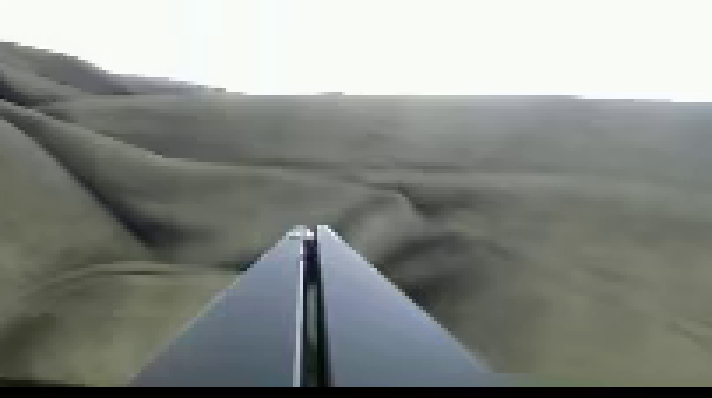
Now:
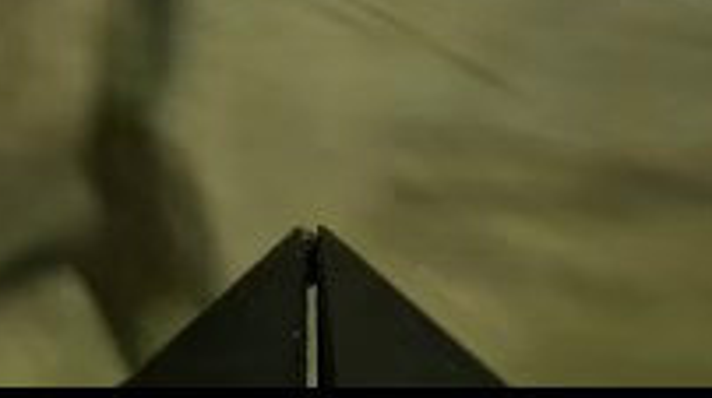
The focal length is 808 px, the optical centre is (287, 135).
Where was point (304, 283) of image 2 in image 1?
on the gripper
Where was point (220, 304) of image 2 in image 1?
on the gripper
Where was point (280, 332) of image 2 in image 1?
on the gripper
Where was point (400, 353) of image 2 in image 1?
on the gripper
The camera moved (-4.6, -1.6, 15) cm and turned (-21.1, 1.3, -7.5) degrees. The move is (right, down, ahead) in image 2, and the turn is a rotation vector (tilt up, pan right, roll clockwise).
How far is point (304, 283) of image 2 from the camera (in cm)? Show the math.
Same point in image 1: it moves with the camera, so can't triangulate
Depth: about 13.6 cm
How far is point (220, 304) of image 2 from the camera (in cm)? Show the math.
Same point in image 1: it moves with the camera, so can't triangulate
Depth: about 12.6 cm
